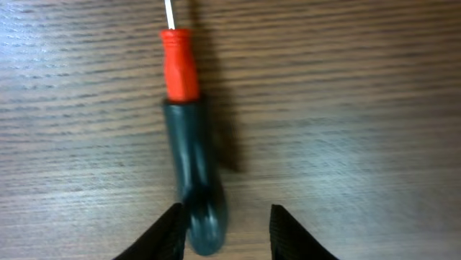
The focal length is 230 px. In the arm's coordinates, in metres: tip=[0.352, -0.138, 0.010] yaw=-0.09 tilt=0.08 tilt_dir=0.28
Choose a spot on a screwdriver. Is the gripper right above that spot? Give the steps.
Screwdriver: pixel (200, 191)
Going straight down, the gripper lands at: (226, 199)
Offset right in the picture ≈ -0.012 m
Offset up in the picture ≈ 0.007 m
Picture right, in the arm's axes = (cos(yaw), sin(yaw)) = (cos(-0.09), sin(-0.09)) = (0.996, -0.090)
Picture up, in the arm's axes = (-sin(yaw), cos(yaw)) = (0.090, 0.996)
Move = offset right · picture right + offset up · picture up = -0.012 · (0.996, -0.090) + 0.007 · (0.090, 0.996) = (-0.011, 0.008) m
Target = tip + move = (0.352, -0.138) + (-0.011, 0.008) = (0.341, -0.130) m
Distance to move = √((-0.011)² + 0.008²) = 0.014 m
Lined up (within 0.02 m)? 0.014 < 0.02, so yes
